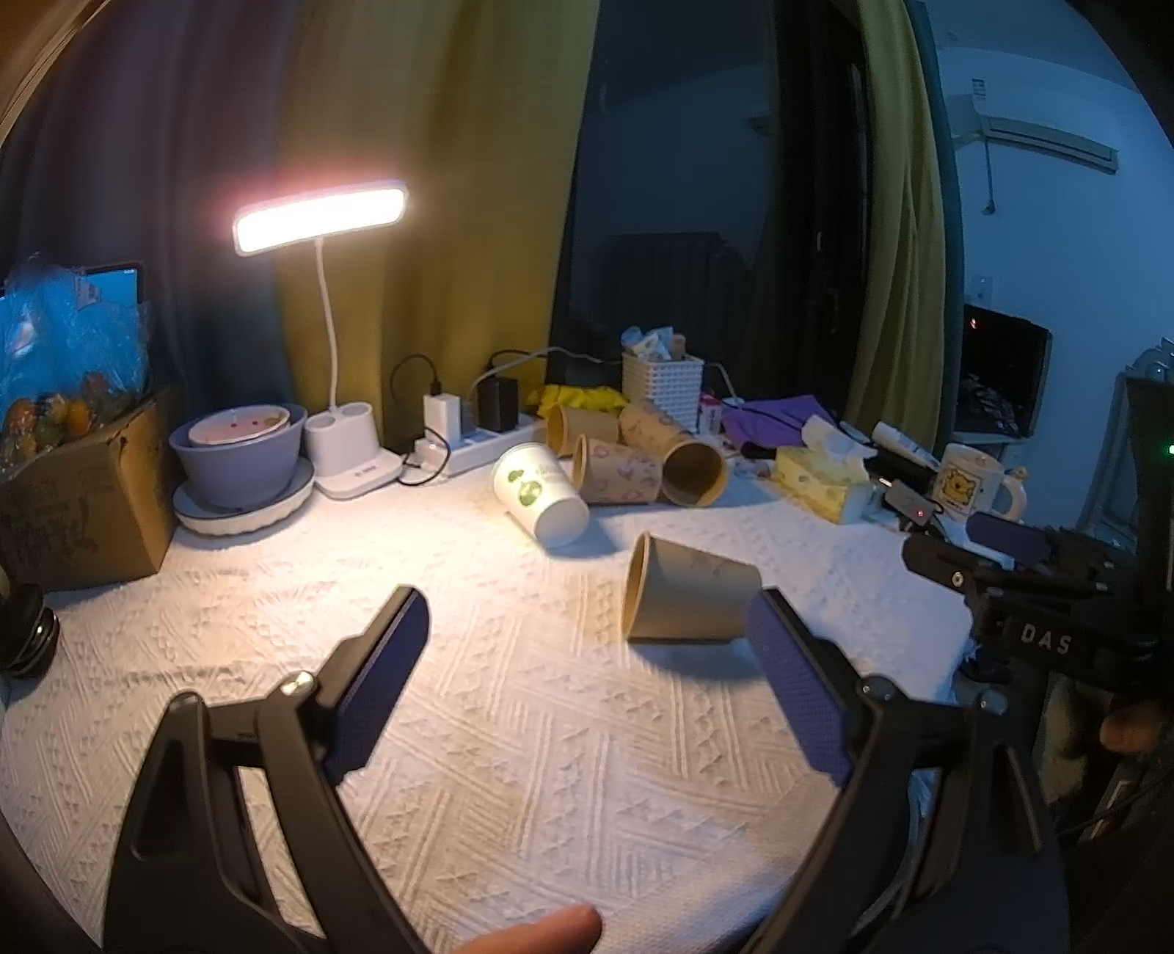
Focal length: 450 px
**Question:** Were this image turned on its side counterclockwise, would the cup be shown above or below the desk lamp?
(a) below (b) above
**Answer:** (b) above

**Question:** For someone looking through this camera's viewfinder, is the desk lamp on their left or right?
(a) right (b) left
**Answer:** (b) left

